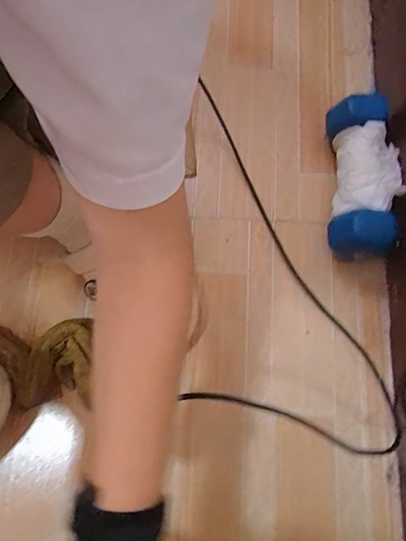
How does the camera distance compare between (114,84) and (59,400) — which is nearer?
(114,84)

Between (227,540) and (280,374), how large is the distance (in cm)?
17.8

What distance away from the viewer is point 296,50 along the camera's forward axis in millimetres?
536

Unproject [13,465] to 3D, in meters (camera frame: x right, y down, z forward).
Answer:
(-0.205, 0.212, 0.401)

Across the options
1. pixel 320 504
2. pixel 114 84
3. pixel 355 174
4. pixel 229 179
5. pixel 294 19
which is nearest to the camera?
pixel 114 84

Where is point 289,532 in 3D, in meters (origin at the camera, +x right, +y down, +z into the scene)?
(0.089, 0.270, 0.376)

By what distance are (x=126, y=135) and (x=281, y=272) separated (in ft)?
1.060

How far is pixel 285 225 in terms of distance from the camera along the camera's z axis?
48.0 centimetres

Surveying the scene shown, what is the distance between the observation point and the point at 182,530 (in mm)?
386

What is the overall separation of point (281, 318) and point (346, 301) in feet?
0.256

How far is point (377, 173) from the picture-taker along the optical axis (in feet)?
1.386

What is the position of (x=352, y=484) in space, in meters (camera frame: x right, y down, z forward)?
(0.158, 0.224, 0.383)

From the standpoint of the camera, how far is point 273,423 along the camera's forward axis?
1.276ft

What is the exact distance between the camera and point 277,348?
1.410ft

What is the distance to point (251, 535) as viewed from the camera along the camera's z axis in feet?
1.237

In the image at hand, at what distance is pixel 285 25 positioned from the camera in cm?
54.8

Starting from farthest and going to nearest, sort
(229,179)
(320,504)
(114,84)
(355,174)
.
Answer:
(229,179)
(355,174)
(320,504)
(114,84)

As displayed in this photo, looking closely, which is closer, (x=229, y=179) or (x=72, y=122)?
(x=72, y=122)

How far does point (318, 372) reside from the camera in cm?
41.9

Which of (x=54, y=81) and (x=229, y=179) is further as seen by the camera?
(x=229, y=179)

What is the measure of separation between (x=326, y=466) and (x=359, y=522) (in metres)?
0.067

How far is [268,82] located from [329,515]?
541 millimetres

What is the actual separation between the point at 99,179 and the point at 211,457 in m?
0.344
